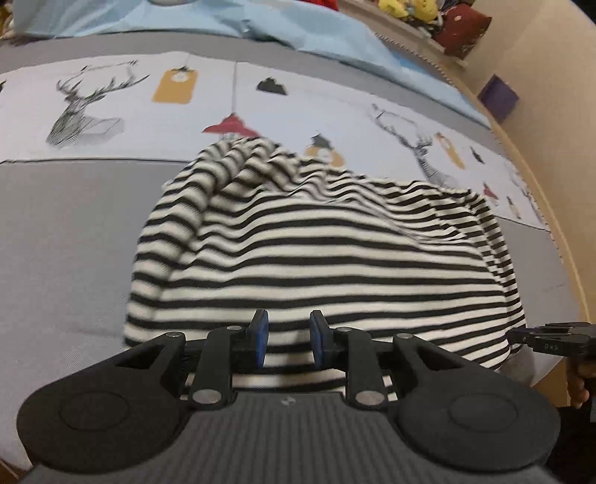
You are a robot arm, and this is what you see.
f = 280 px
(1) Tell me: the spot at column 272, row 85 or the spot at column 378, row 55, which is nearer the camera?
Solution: the spot at column 272, row 85
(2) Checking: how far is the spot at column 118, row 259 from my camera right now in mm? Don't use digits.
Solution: two hundred three millimetres
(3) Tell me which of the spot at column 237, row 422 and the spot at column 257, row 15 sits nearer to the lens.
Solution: the spot at column 237, row 422
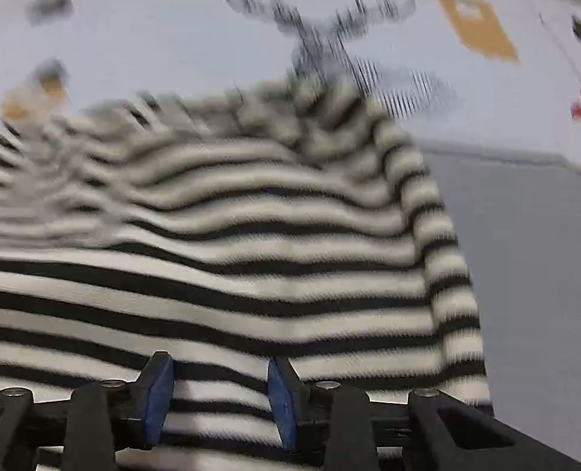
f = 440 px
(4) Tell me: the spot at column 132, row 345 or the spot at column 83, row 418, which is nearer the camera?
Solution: the spot at column 83, row 418
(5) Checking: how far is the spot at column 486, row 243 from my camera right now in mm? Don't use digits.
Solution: two hundred forty-one millimetres
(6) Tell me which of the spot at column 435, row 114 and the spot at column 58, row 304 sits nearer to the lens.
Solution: the spot at column 58, row 304
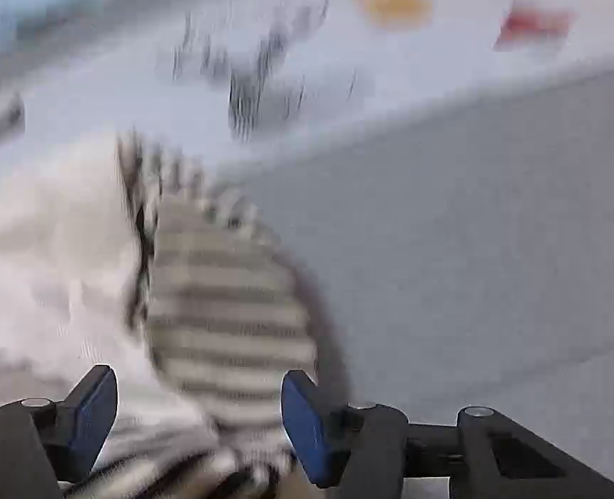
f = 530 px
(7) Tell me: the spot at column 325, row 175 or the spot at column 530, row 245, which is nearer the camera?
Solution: the spot at column 530, row 245
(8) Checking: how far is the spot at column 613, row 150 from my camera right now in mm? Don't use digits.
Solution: two hundred ninety-six millimetres
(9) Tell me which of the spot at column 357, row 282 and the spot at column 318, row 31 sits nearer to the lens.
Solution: the spot at column 357, row 282
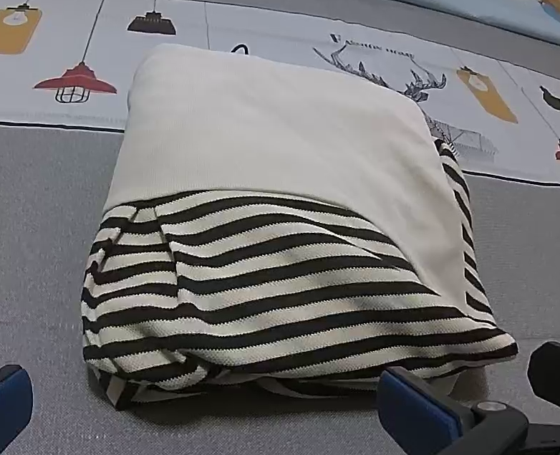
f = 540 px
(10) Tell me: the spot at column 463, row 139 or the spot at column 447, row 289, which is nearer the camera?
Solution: the spot at column 447, row 289
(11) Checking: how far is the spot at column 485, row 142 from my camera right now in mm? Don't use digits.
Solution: five hundred eighty-two millimetres
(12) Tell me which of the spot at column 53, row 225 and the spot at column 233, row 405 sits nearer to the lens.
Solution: the spot at column 233, row 405
